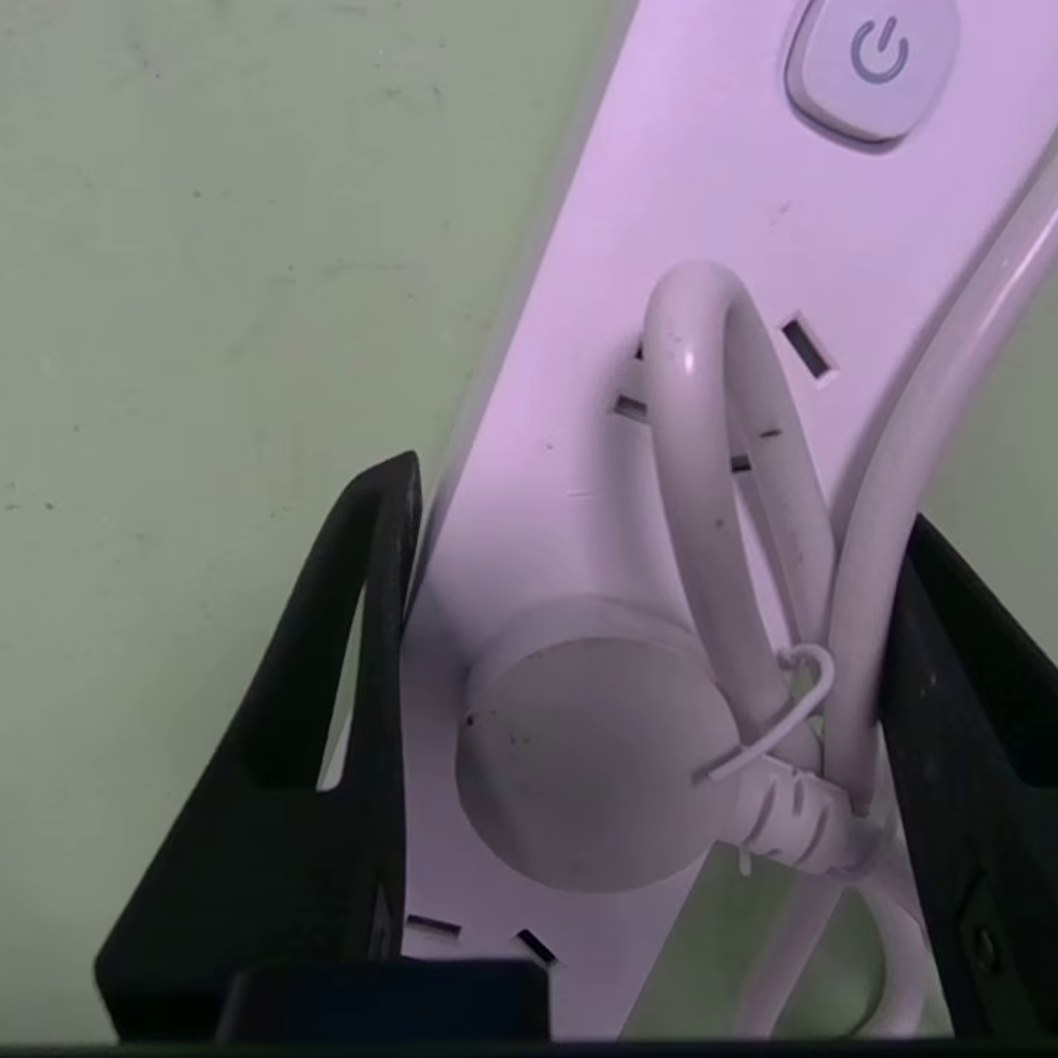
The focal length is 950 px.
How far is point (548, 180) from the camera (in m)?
0.13
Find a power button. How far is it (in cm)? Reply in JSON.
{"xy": [877, 46], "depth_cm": 10.2}
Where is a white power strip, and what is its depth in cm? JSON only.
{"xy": [844, 222], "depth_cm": 10.9}
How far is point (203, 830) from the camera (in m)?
0.08
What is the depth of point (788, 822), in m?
0.11
